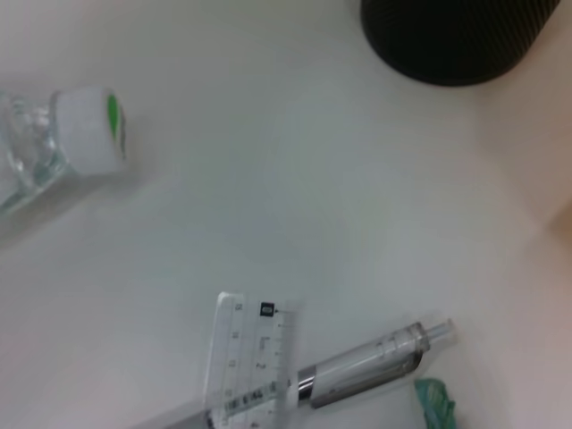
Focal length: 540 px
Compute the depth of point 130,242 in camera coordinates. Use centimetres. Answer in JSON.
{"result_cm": 22.6}
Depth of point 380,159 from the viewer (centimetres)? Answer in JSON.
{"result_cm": 23.1}
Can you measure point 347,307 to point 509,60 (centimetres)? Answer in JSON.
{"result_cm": 12.3}
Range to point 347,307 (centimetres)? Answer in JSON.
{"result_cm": 21.5}
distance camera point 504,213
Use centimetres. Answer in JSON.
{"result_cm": 22.2}
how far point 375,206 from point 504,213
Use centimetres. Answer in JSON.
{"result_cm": 5.2}
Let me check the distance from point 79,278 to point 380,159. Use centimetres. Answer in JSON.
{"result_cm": 13.5}
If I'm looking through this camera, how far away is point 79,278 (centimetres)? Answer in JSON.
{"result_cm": 22.3}
